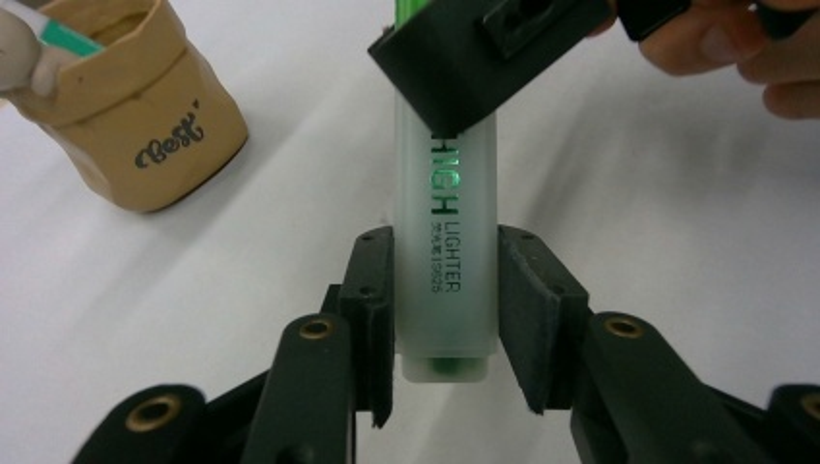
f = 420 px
> Teleop here, how wide is the highlighter @ x=445, y=254 so I can set the jaws?
About 20 mm.
> length the highlighter @ x=445, y=254 please
About 48 mm.
> How far does the camera sit from the tan paper-look cup @ x=136, y=116?
About 175 mm.
> How much is the distance from the highlighter @ x=445, y=254 to the tan paper-look cup @ x=136, y=116?
About 163 mm.
